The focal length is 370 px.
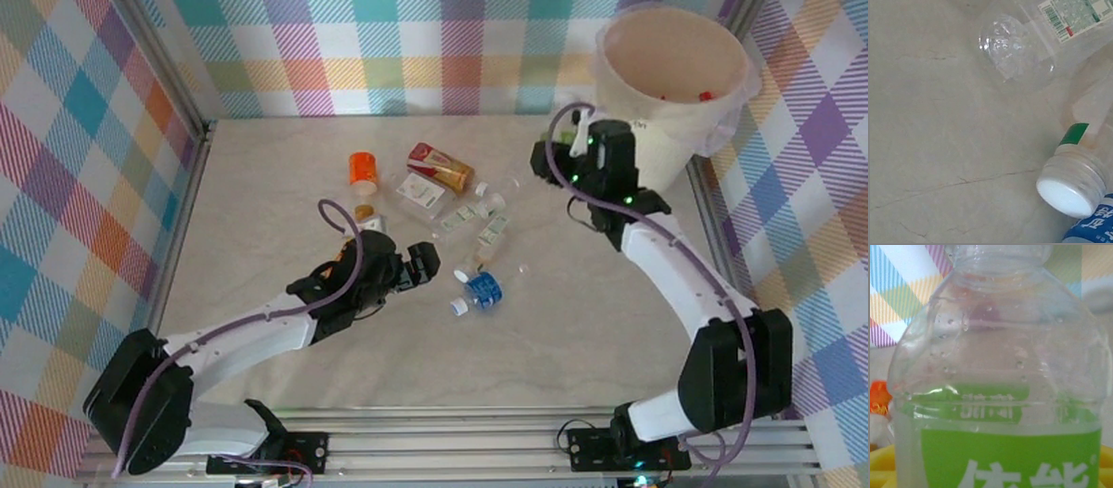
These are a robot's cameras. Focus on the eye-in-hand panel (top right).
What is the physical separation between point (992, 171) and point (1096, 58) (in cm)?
14.1

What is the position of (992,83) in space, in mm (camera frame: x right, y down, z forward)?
(1, -26, 249)

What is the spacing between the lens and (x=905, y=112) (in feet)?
0.708

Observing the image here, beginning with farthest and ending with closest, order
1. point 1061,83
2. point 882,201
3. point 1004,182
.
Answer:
point 1061,83, point 1004,182, point 882,201

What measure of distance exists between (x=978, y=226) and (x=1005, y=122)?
70 millimetres

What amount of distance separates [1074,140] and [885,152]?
11.3 cm

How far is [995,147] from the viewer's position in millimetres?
240

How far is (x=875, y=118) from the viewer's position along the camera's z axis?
0.207 metres

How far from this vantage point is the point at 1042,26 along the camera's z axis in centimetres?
20.2

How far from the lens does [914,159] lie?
0.212 m

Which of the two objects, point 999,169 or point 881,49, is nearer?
point 881,49

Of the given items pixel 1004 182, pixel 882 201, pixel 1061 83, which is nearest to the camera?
pixel 882 201

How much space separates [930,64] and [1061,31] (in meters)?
0.083

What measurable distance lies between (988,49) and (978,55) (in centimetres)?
1.8

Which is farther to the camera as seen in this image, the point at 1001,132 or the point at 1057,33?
the point at 1001,132

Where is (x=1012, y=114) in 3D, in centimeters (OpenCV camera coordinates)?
(1.5, -0.5, 25.2)

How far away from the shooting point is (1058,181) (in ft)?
0.692

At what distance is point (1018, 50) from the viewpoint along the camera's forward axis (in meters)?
0.215

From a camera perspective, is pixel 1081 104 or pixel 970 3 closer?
pixel 970 3

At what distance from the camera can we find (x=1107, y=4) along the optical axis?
0.781 ft

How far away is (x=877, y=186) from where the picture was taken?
0.200 meters

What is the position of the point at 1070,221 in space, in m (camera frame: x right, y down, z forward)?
(0.056, 0.071, 0.255)

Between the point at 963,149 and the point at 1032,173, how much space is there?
54 millimetres
